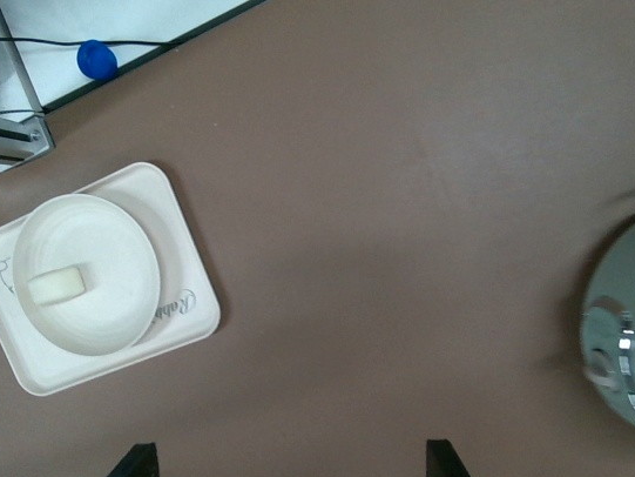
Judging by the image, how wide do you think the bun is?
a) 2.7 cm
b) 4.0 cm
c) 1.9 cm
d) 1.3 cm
b) 4.0 cm

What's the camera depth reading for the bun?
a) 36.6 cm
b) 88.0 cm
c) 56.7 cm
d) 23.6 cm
c) 56.7 cm

